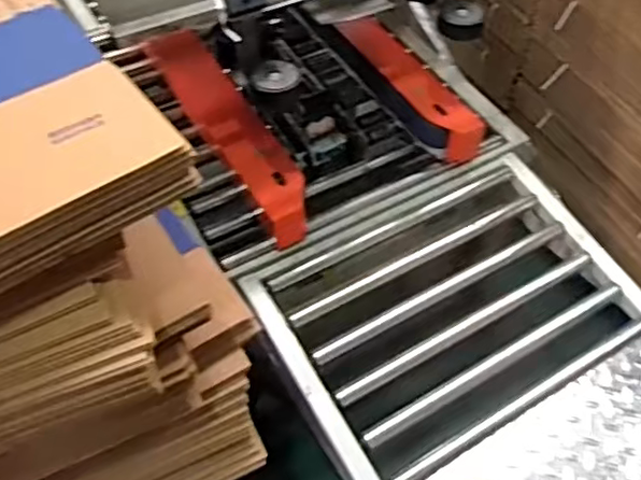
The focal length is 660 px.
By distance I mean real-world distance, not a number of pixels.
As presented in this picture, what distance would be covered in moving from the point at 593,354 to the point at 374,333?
354 mm

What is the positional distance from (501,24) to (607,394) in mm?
948

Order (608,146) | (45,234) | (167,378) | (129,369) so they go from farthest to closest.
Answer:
(608,146), (167,378), (129,369), (45,234)

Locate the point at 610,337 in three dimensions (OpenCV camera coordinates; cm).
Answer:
(48.1, 16.1, 106.4)

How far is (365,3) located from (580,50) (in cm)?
62.6

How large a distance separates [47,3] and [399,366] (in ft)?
2.304

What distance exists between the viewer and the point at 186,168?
57.6 centimetres

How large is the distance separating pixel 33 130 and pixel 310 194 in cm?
67.3

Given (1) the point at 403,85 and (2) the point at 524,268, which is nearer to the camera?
(1) the point at 403,85

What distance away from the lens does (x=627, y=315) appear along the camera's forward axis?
43.35 inches

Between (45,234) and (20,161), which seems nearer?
(45,234)

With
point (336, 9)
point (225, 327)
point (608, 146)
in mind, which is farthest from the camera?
point (608, 146)

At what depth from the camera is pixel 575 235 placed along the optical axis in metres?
1.154

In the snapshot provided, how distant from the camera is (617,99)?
1.327m

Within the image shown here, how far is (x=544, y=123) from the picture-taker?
157.2 centimetres

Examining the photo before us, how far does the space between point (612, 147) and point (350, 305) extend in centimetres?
70.1

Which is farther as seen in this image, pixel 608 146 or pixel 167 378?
pixel 608 146

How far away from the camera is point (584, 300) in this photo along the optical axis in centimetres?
113.3

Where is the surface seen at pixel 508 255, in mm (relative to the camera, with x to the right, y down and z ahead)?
(347, 28, 1190)

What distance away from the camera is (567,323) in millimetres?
1103

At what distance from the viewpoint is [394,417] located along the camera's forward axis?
1010 millimetres

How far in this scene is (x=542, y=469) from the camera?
936mm

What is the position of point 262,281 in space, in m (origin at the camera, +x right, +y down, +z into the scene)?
(-0.091, 0.068, 1.108)
